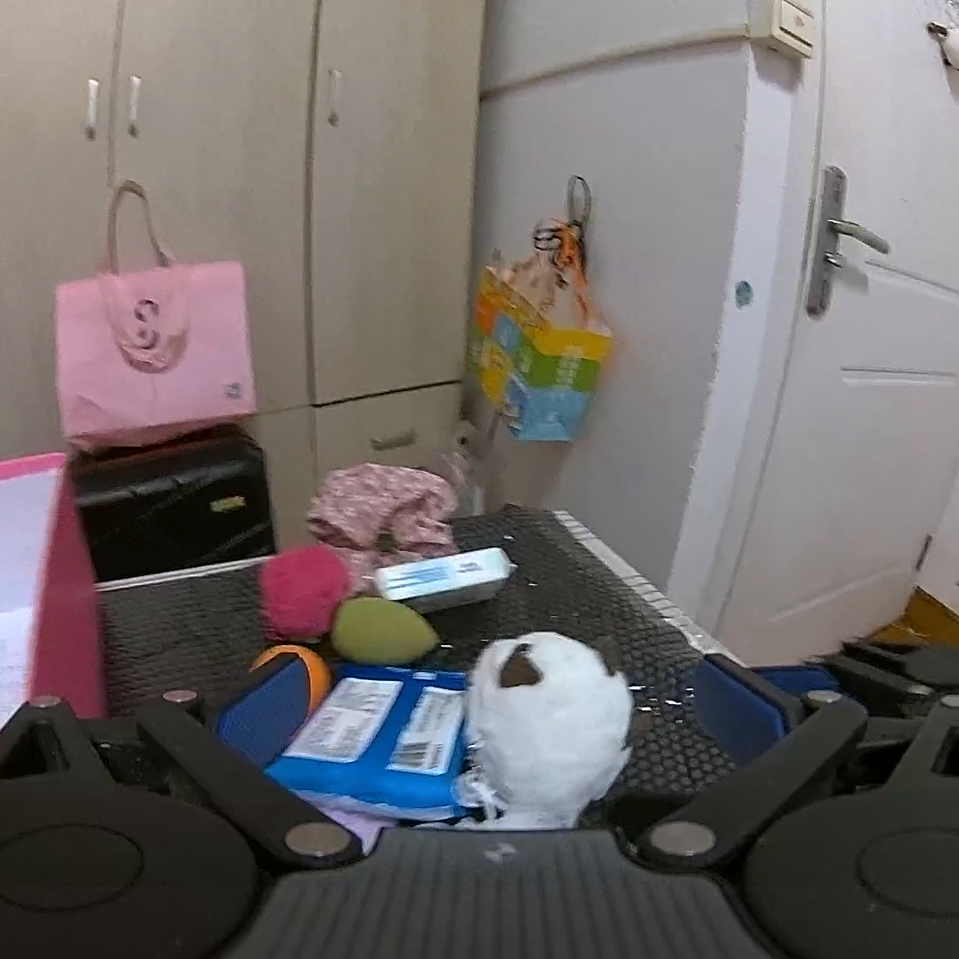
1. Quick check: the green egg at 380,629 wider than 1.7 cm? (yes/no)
yes
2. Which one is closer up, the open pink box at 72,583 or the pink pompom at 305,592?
open pink box
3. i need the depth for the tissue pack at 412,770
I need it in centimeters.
23.2
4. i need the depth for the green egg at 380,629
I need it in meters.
0.339
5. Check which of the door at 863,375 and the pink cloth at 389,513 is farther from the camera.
door
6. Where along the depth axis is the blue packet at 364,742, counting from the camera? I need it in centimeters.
25.3
